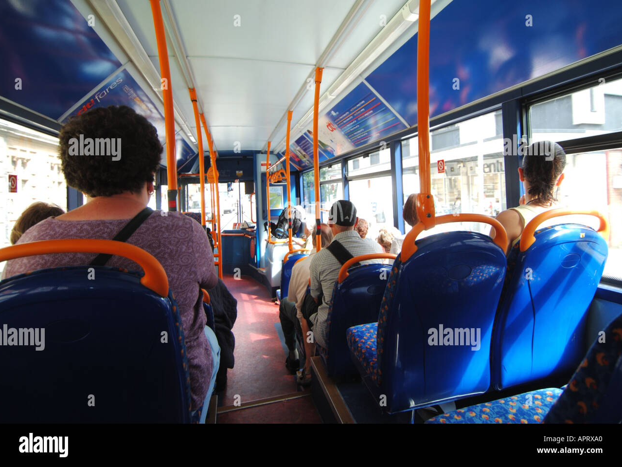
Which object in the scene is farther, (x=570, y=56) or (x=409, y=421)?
(x=570, y=56)

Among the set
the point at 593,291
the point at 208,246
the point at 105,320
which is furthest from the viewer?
the point at 593,291

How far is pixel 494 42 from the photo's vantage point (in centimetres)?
219

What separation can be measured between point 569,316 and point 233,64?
11.0ft

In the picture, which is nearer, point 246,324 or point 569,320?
point 569,320

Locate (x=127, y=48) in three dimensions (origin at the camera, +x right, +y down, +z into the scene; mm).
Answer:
(-1513, -1521, 2672)

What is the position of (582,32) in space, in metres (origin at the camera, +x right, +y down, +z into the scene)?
(1.54, -1.13, 1.84)

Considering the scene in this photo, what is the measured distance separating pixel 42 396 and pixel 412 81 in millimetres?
3286

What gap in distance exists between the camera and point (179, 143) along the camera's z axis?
6.16 meters

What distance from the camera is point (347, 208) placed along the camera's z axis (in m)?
2.44

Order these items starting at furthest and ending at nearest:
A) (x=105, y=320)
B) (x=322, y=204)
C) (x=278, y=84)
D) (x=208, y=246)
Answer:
(x=322, y=204) > (x=278, y=84) > (x=208, y=246) > (x=105, y=320)

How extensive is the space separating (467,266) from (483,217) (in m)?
0.22

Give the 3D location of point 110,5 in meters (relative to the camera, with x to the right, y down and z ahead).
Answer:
(-1.33, -1.50, 2.14)

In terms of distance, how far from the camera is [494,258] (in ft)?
3.99

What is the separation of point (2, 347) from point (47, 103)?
2.61 metres

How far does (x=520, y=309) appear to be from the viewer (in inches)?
53.4

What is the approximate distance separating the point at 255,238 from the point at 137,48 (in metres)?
5.33

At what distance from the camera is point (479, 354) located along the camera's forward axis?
136 cm

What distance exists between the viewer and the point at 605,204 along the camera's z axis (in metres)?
2.21

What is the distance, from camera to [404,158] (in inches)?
168

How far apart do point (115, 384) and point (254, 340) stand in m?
3.14

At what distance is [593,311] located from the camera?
1.98 meters
